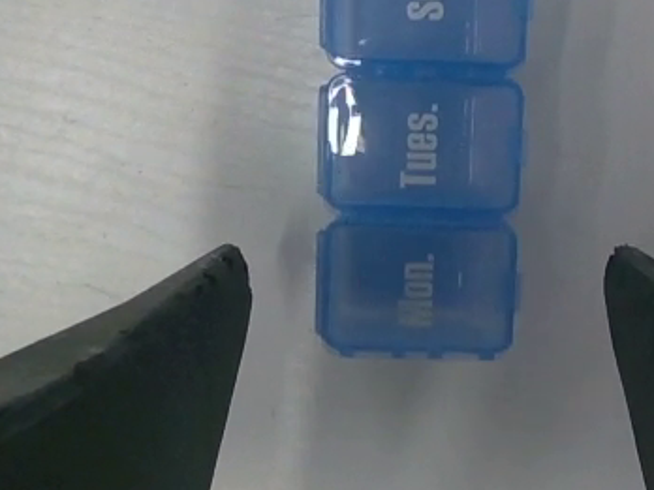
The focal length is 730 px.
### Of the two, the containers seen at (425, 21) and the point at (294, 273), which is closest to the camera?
The containers seen at (425, 21) is closest.

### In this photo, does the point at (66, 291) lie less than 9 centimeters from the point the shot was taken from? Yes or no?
No.

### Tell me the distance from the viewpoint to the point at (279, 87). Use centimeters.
Roughly 16.3 centimeters from the viewpoint.

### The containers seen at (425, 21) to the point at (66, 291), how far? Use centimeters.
Roughly 10.3 centimeters.

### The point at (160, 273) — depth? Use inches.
Approximately 6.9 inches.

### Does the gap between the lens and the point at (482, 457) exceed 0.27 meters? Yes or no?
No.

